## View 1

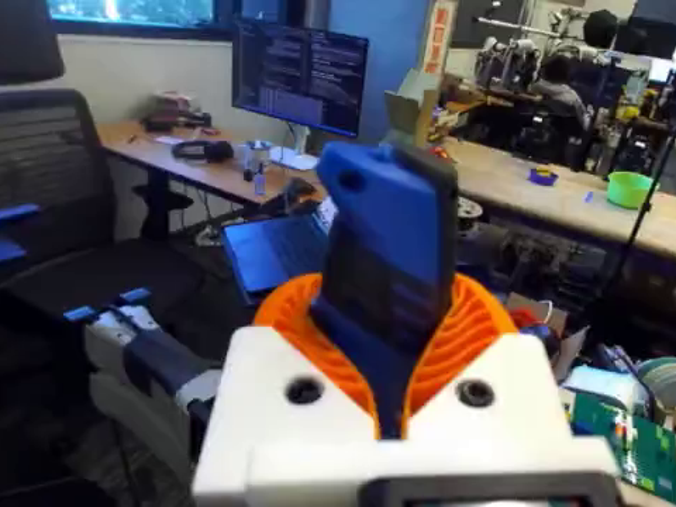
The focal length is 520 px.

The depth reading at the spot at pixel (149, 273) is 1.81 m.
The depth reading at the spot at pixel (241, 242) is 1.23 m.
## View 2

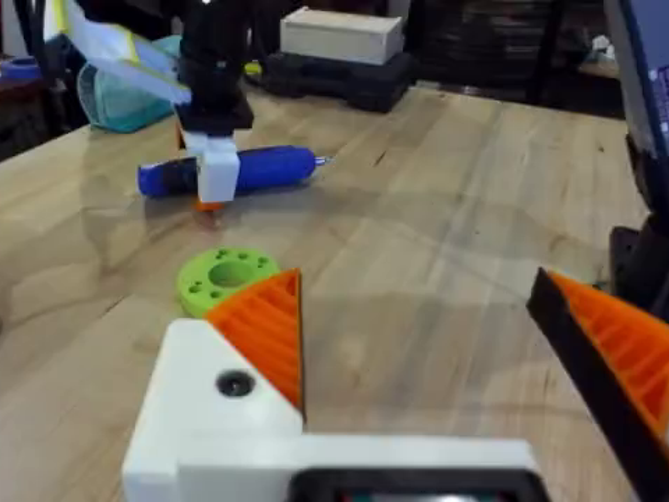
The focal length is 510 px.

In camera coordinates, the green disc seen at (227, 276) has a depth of 0.44 m.
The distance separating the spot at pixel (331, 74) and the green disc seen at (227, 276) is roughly 0.53 m.
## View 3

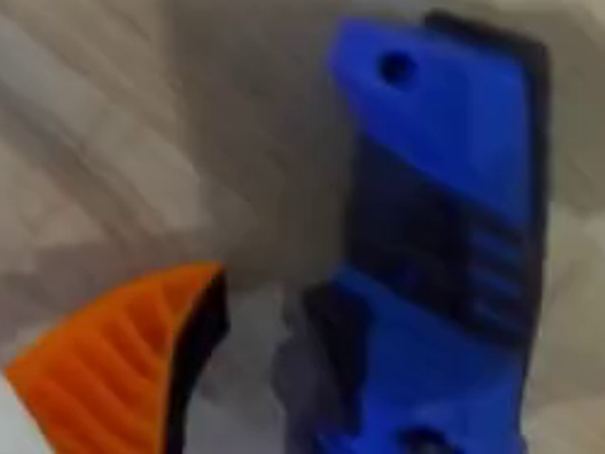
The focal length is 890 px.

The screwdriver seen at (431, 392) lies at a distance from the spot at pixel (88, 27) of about 0.09 m.
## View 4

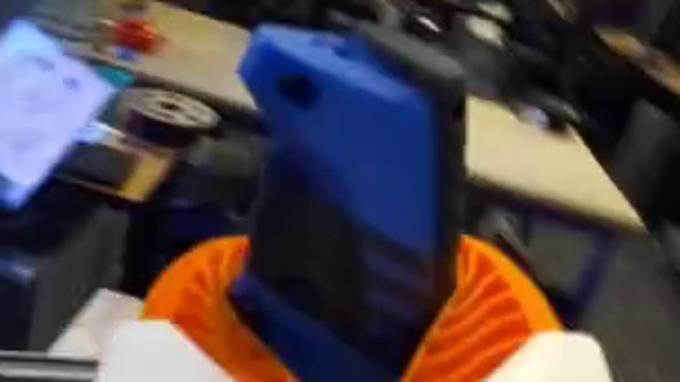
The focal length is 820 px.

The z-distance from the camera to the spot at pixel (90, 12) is 2.41 m.
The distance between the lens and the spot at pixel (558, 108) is 3.03 m.
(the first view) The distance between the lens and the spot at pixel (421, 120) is 2.40 m.
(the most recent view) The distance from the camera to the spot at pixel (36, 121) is 1.13 m.
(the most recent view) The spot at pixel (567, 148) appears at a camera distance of 2.79 m.
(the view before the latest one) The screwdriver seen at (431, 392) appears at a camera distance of 0.16 m.
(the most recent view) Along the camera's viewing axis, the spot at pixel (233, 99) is 2.21 m out.
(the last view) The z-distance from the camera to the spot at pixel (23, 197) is 1.09 m.
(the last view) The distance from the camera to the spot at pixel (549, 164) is 2.54 m.
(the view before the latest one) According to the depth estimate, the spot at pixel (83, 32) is 0.18 m from the camera.
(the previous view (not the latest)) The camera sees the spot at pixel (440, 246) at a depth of 0.18 m.
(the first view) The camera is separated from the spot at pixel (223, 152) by 2.04 m.
